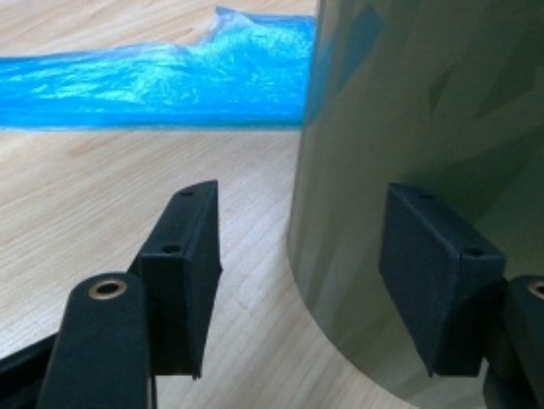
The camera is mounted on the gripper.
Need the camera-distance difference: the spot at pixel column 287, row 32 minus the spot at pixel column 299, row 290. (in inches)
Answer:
The spot at pixel column 287, row 32 is more remote from the camera than the spot at pixel column 299, row 290 by 5.3 inches.
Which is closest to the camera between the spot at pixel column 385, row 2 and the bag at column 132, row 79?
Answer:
Of the spot at pixel column 385, row 2 and the bag at column 132, row 79, nearest the camera position is the spot at pixel column 385, row 2.
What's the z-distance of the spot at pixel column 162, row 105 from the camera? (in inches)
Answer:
The z-distance from the camera to the spot at pixel column 162, row 105 is 10.4 inches.
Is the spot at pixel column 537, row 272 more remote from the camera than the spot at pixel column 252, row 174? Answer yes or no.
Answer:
No.
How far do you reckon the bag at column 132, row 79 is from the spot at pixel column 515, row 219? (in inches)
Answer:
The distance separating the bag at column 132, row 79 and the spot at pixel column 515, row 219 is roughly 9.8 inches.
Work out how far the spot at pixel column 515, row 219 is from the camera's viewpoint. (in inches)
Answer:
The camera is separated from the spot at pixel column 515, row 219 by 3.5 inches.
